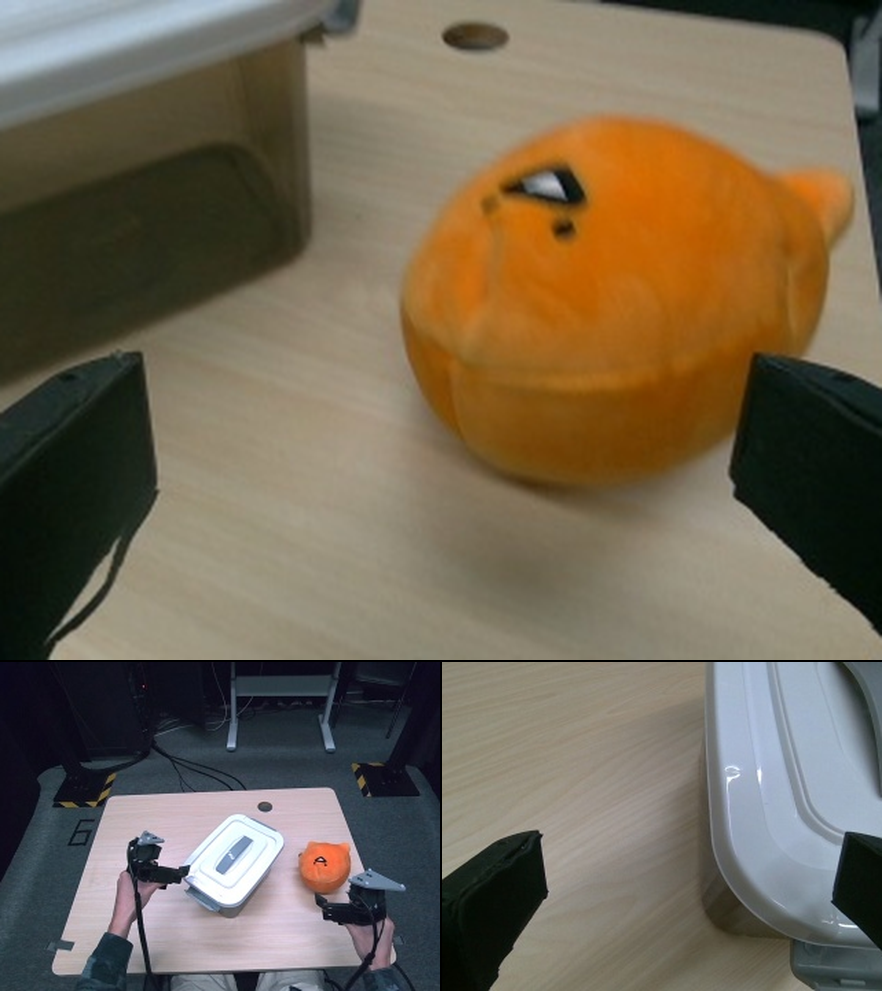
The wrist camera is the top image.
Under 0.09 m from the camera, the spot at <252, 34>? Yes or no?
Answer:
No.
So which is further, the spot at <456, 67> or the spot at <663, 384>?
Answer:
The spot at <456, 67> is further.
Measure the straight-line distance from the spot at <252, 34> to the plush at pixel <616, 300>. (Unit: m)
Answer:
roughly 0.143 m
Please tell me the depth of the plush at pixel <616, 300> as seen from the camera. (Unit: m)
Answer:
Close to 0.156 m.
